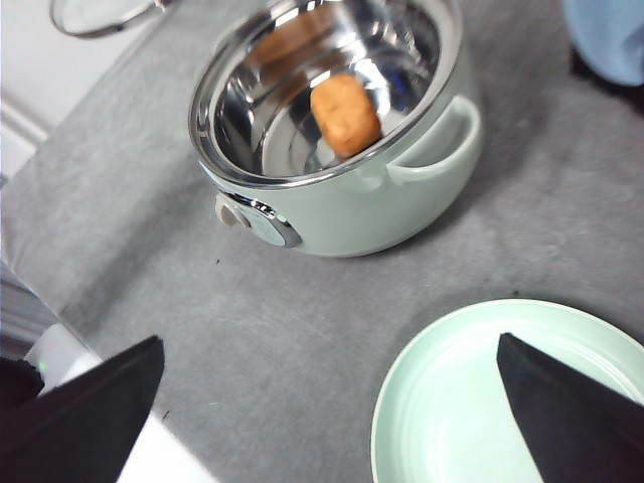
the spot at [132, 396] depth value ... 3.7in
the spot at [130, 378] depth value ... 3.7in
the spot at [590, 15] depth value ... 13.6in
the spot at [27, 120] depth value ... 51.7in
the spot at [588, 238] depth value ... 14.0in
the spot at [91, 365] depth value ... 19.3in
